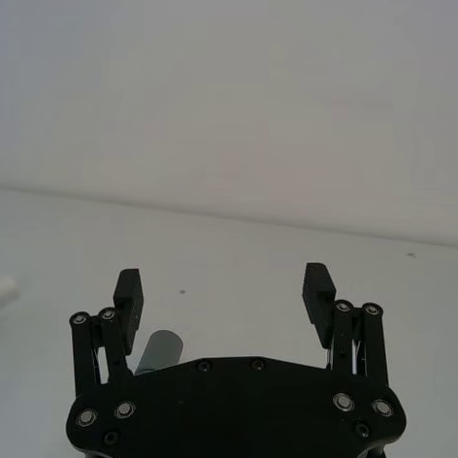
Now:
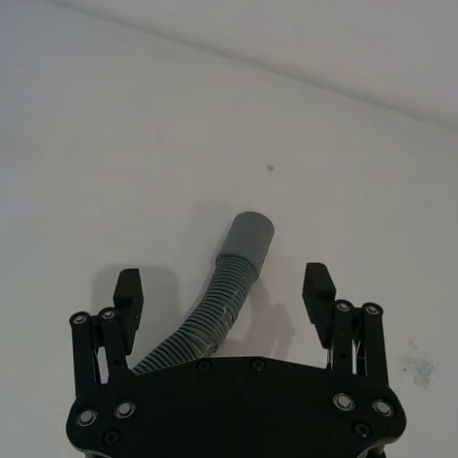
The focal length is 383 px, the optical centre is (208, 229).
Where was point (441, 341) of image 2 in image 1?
hidden
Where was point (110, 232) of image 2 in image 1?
[37, 373]
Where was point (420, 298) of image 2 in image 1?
hidden
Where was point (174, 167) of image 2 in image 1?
[92, 308]
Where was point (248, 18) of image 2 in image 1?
[147, 181]
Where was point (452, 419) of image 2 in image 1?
out of view
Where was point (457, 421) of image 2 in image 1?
out of view
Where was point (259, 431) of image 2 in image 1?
on the gripper
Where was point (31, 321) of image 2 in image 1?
out of view
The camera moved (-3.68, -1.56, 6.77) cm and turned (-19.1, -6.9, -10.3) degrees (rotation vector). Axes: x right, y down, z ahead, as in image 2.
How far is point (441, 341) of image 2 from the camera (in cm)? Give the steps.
Same point in image 1: hidden, so can't triangulate
Depth by eye ≈ 22.6 cm
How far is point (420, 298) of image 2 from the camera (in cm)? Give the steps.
Same point in image 1: hidden, so can't triangulate
Depth by eye ≈ 24.1 cm
